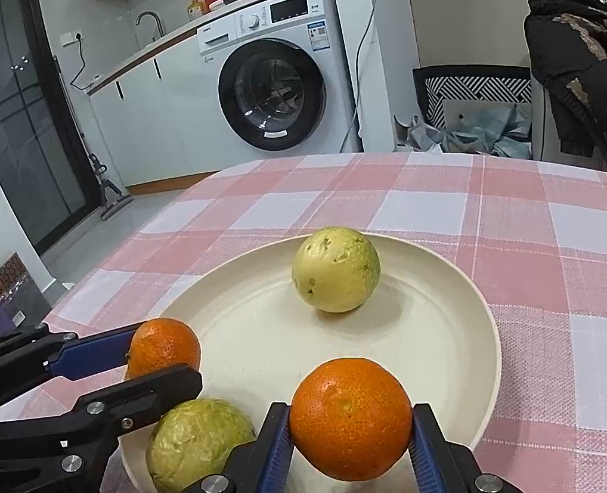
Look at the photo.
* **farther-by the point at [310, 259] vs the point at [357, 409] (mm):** 97
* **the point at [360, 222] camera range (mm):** 308
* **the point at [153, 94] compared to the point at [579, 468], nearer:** point at [579, 468]
